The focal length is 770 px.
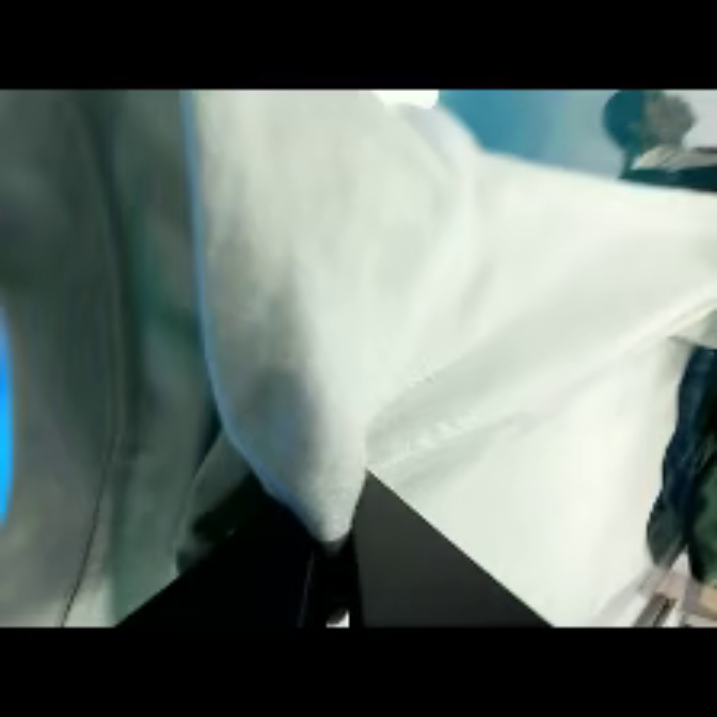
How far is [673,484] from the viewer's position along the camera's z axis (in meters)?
0.817

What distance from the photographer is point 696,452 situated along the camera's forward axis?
839 millimetres

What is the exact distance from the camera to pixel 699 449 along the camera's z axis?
2.754ft
